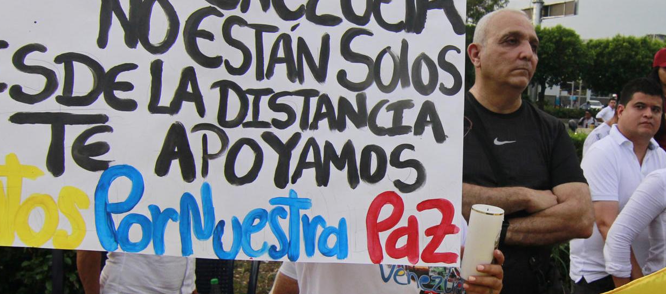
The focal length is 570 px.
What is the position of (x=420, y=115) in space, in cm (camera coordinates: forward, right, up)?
(154, 24, 9)

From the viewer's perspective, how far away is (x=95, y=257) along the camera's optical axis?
8.84 feet

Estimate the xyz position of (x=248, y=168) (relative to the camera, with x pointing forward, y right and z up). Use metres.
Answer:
(1.51, -0.22, -0.06)

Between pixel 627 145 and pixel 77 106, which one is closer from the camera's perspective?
pixel 77 106

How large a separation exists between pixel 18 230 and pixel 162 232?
1.04 feet

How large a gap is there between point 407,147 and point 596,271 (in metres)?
1.83

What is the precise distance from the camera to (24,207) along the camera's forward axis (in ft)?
4.67

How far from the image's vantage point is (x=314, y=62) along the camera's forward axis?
158 cm

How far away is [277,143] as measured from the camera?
5.01 ft

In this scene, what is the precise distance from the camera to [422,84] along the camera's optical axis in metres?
1.56

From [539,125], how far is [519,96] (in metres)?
0.16

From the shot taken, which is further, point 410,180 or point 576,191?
point 576,191

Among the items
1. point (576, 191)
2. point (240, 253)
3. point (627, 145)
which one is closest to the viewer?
point (240, 253)

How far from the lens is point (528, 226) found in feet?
6.45

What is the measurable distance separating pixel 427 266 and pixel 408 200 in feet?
1.08

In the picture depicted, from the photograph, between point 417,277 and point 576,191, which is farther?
point 576,191

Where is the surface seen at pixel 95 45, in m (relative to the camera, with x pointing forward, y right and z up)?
(1.52, -0.60, 0.26)

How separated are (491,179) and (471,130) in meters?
0.21

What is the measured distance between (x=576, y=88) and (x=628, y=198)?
213 feet

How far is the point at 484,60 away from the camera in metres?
2.17

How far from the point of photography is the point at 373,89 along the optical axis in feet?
5.12

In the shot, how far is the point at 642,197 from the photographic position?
2.49 meters

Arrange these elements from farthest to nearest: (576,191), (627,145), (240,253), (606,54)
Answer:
(606,54) > (627,145) > (576,191) > (240,253)
